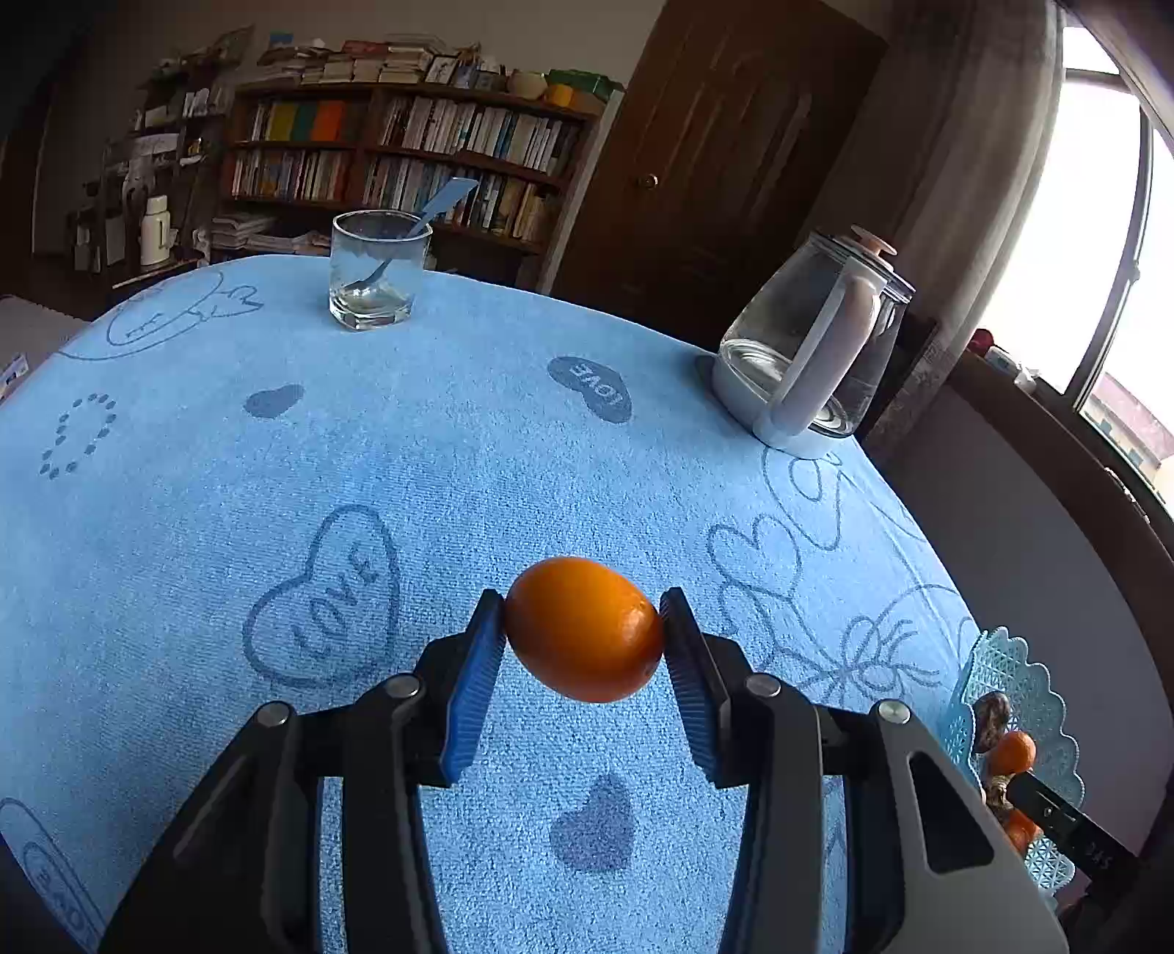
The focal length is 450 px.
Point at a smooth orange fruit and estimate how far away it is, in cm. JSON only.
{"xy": [580, 627], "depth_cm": 10.1}
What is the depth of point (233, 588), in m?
0.127
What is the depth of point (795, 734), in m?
0.060
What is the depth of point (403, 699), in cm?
7.1
